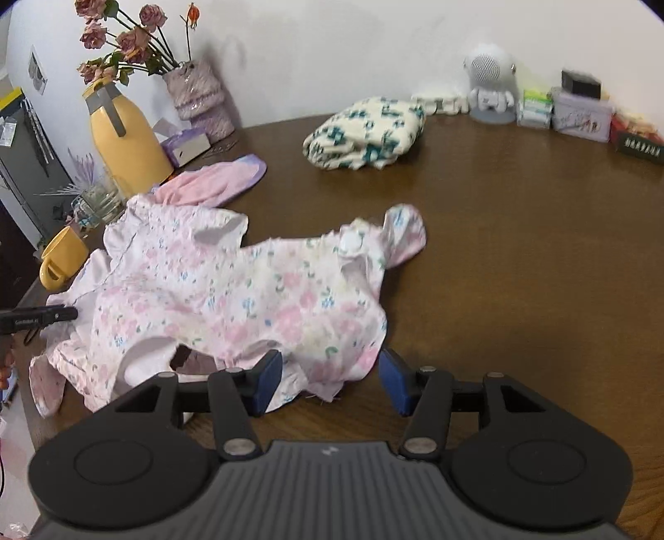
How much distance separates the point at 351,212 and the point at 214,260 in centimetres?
15.4

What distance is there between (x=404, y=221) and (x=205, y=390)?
0.198m

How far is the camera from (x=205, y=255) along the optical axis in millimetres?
327

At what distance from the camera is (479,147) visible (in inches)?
13.96

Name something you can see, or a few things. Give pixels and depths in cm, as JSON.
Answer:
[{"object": "folded garment", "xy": [365, 133], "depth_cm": 34.7}]

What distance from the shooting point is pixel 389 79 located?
1.643 ft

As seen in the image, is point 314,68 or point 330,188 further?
point 314,68

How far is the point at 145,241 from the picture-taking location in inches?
15.05

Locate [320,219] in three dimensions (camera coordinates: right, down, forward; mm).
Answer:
(-12, -67, 328)

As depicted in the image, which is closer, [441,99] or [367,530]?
[367,530]

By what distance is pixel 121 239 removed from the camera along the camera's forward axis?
411mm

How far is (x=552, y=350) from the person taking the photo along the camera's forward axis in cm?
16.3

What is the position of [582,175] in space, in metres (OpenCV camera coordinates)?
(0.300, -0.127, 0.265)

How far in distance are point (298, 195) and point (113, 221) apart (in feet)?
1.608

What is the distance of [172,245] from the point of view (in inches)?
14.34

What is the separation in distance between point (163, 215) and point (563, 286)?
48.3cm

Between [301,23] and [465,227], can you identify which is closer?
[465,227]

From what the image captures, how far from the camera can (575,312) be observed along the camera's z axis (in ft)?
0.566
